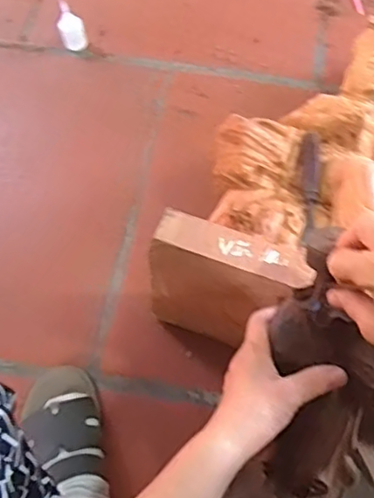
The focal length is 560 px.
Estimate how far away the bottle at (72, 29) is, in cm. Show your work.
Edge pixels: (62, 0), (79, 52)
True size ~ 9.4 cm
Size in the image = sqrt((79 - 62)**2 + (52 - 0)**2) = 55 px
Depth = focal length * true size / size in the image = 560 * 9.4 / 55 = 95.7 cm
